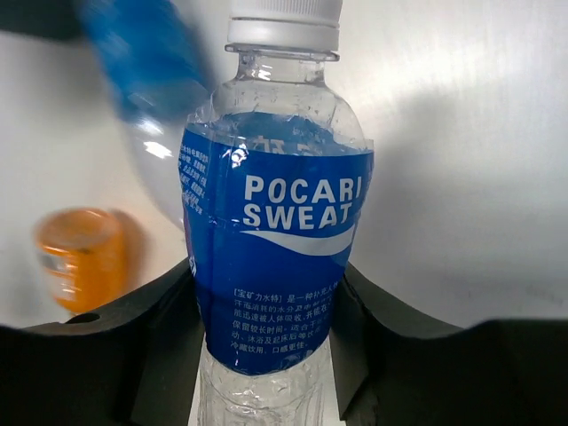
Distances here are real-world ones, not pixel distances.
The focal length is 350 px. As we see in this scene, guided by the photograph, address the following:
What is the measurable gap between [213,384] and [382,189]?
14.5 cm

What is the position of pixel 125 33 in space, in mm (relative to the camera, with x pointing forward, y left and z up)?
(218, 101, 117)

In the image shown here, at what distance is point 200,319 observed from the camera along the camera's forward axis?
0.113 meters

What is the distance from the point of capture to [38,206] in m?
0.418

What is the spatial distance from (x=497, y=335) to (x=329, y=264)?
0.059 meters

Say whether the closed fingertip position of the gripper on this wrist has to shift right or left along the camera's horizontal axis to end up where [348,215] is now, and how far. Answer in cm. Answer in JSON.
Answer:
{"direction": "right", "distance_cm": 2.3}

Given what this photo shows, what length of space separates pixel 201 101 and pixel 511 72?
0.182 metres

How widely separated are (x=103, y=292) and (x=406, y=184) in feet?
0.882

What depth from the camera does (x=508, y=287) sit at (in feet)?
0.607

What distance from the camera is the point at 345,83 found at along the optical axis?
0.694 feet

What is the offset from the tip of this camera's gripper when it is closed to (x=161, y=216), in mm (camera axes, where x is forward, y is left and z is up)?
(161, 103, 18)

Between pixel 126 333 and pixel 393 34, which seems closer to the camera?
pixel 126 333

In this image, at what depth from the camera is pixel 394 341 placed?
56 mm

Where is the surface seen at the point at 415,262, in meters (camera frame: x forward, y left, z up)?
(0.207, -0.079, -0.026)

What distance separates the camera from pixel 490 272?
188mm

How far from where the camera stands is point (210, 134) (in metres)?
0.081

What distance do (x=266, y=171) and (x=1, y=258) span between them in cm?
58.4

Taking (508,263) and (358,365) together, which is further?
(508,263)

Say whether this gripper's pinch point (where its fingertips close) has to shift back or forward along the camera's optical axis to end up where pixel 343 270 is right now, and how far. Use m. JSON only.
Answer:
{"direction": "back", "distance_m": 0.046}

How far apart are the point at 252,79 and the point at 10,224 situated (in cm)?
52.0

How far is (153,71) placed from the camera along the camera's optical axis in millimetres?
219

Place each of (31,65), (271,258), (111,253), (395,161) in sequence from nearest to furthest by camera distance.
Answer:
(271,258) → (395,161) → (111,253) → (31,65)

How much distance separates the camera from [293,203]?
0.079 m

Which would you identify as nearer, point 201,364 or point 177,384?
point 177,384

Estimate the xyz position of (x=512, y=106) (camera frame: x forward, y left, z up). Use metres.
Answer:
(0.172, -0.114, 0.056)

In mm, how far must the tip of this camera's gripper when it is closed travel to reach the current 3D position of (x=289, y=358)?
56

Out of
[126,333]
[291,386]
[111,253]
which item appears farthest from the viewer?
[111,253]
